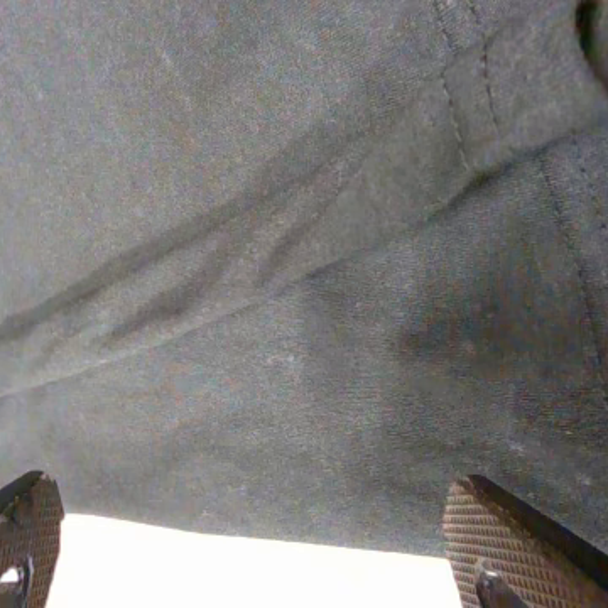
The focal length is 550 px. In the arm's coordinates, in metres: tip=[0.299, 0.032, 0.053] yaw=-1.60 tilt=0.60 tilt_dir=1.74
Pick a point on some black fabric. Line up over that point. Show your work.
Black fabric: at (259, 254)
Spot straight below the gripper: (390, 333)
Offset right in the picture ≈ -0.040 m
Offset up in the picture ≈ 0.012 m
Picture right, in the arm's axes = (cos(yaw), sin(yaw)) = (cos(-1.60), sin(-1.60)) = (-0.029, -1.000)
Picture up, in the arm's axes = (-sin(yaw), cos(yaw)) = (1.000, -0.029)
Move = offset right × picture right + offset up × picture up = -0.040 × (-0.029, -1.000) + 0.012 × (1.000, -0.029) = (0.013, 0.040) m
Goal = tip + move = (0.299, 0.032) + (0.013, 0.040) = (0.312, 0.072) m
Length of the move = √(0.013² + 0.040²) = 0.042 m
Already lined up (within 0.02 m)? 0.042 ≥ 0.02, so no
